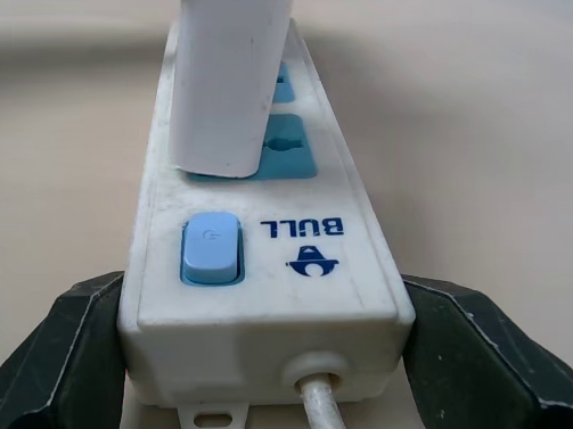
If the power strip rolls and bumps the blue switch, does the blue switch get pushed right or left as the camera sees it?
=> left
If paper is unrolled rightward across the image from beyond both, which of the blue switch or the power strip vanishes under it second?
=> the power strip
